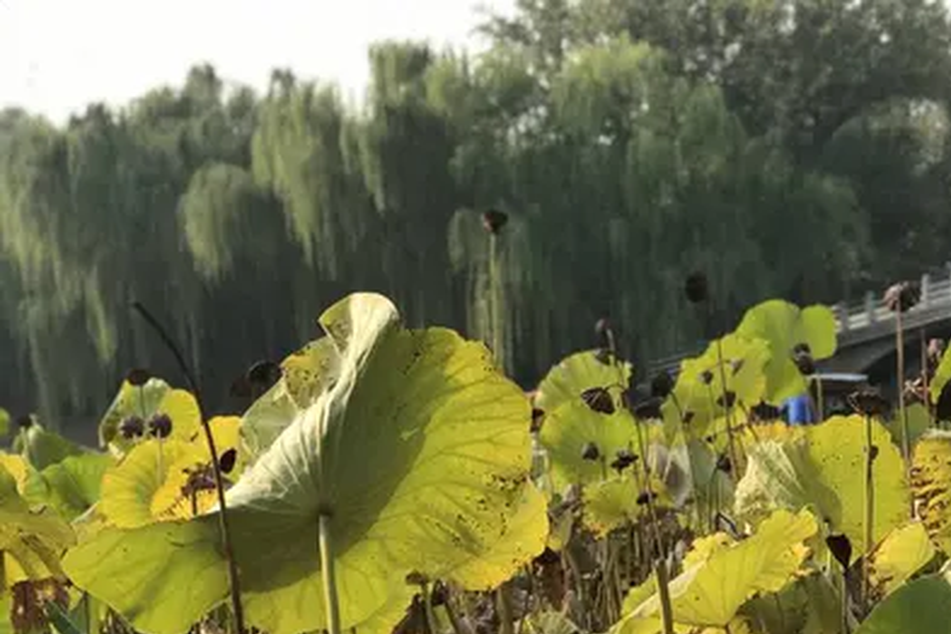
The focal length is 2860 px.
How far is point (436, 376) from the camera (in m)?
3.646
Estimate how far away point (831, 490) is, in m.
5.504
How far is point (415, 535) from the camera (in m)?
3.802
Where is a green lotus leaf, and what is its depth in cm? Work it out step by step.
Position in the image: (352, 475)
Edges: (124, 615), (516, 388)
Apparent span = √((516 − 124)² + (615 − 388)²) = 453 px
Actual span ≈ 58.6 cm
Depth = focal length × actual span ÷ apparent span = 2860 × 58.6 ÷ 453 = 370.0 cm
